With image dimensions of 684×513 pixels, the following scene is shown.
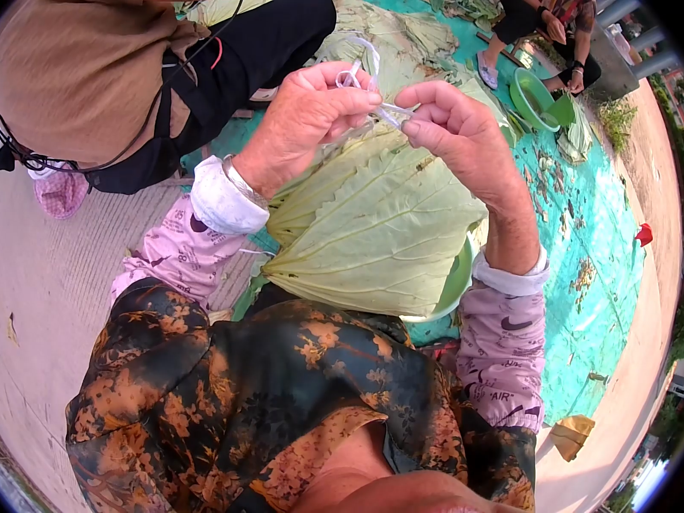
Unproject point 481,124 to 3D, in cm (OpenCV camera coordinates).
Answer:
(10.5, -9.6, 15.6)

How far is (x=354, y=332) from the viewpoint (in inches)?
10.17

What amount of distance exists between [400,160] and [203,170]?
229 mm

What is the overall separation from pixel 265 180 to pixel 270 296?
272mm

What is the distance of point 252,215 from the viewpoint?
215mm

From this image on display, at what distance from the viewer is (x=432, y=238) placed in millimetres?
344

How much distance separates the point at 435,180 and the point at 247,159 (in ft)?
0.754

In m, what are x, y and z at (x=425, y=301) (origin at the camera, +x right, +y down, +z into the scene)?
(0.139, 0.075, 0.417)

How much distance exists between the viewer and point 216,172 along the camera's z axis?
0.189 meters

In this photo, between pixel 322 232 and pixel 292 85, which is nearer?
pixel 292 85

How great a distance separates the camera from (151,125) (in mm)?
276

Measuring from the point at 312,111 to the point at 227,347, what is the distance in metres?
0.197

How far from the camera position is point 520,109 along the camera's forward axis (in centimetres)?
86.6

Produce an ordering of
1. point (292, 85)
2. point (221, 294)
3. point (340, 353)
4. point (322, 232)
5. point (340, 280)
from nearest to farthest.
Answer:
1. point (292, 85)
2. point (340, 353)
3. point (322, 232)
4. point (340, 280)
5. point (221, 294)

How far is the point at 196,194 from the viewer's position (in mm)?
194

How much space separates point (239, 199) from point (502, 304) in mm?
264

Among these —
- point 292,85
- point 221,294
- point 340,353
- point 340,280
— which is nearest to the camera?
point 292,85

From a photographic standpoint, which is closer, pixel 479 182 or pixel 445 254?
pixel 479 182

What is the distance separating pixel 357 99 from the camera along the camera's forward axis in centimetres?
17.0

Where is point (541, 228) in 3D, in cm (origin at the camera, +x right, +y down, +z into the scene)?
(88.2, -11.9, 90.0)

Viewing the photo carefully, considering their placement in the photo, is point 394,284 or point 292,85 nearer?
point 292,85

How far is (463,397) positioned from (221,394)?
0.762 ft

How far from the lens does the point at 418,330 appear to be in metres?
0.791
